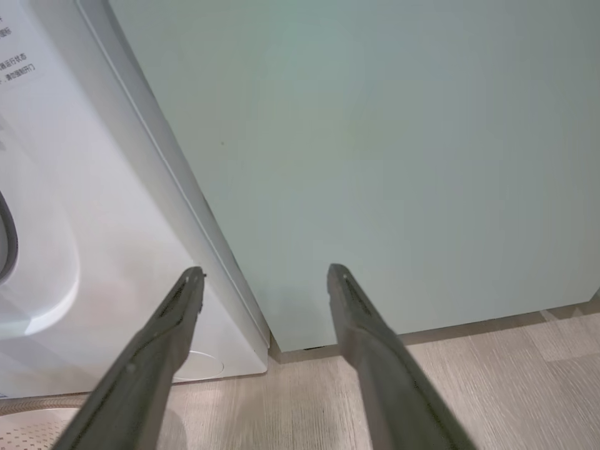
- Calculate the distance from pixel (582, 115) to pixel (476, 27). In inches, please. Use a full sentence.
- distance from pixel (582, 115) to pixel (476, 27) is roughly 4.8 inches
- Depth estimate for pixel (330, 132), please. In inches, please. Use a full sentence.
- In camera coordinates, pixel (330, 132) has a depth of 8.8 inches.
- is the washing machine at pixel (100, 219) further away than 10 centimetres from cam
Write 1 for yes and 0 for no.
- 1
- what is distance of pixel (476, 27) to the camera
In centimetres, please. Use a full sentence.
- The distance between the lens and pixel (476, 27) is 19.2 centimetres.
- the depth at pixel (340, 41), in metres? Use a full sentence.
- Seen from the camera, pixel (340, 41) lies at a depth of 0.185 metres.
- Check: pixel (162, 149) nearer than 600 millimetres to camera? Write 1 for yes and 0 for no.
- 1
